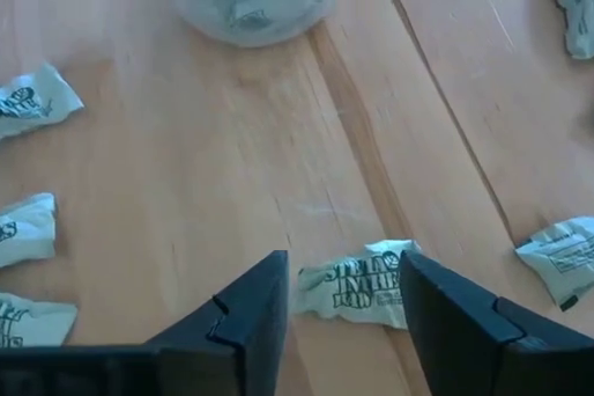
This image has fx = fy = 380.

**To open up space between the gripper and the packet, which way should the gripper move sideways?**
left

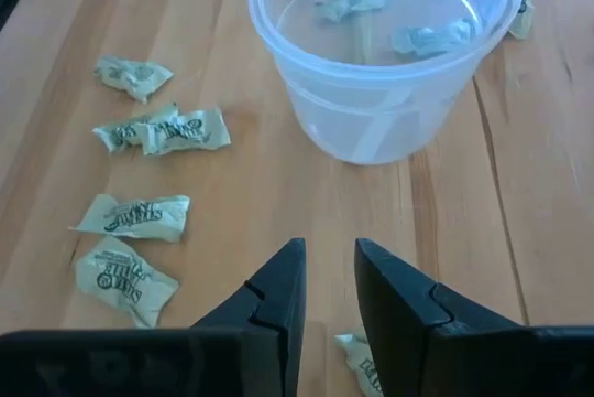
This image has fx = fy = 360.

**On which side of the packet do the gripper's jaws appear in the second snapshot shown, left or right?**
right

